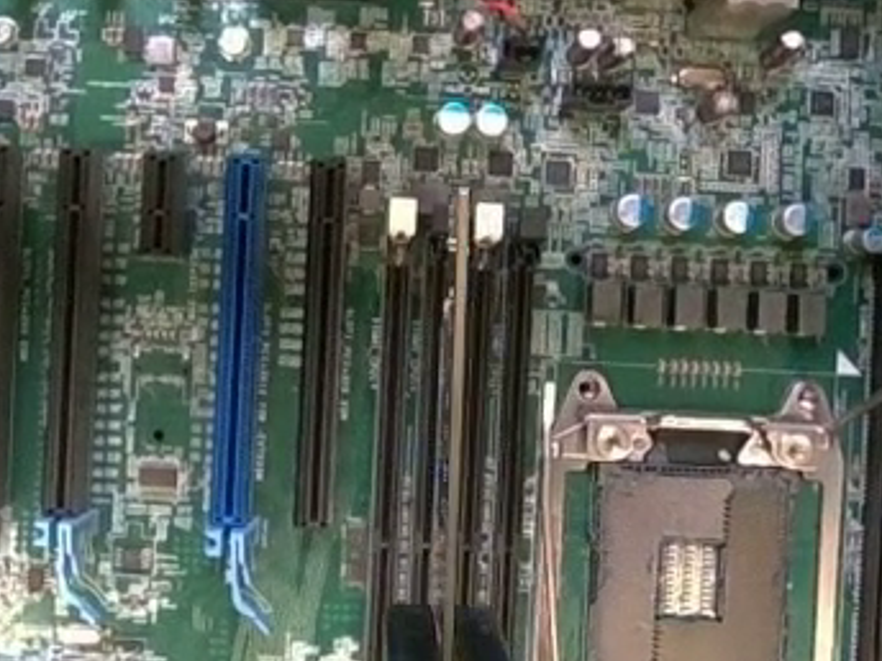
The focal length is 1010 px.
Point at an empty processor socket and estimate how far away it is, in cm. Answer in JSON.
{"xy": [688, 562], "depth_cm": 25.4}
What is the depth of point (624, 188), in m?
0.26
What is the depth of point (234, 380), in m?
0.25
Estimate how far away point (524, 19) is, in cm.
24.5
